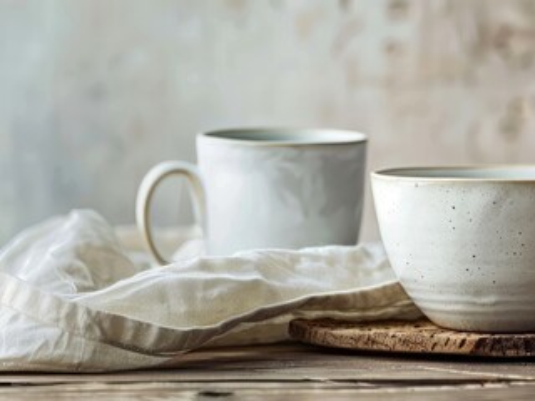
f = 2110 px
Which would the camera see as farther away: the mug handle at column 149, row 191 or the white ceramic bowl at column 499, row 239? the mug handle
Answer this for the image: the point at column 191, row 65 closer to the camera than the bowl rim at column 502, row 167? no
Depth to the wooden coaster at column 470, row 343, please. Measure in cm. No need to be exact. approximately 97 cm
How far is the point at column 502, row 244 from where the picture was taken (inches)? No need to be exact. approximately 38 in
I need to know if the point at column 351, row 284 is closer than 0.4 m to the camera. no
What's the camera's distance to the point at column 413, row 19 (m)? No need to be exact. approximately 1.40 m
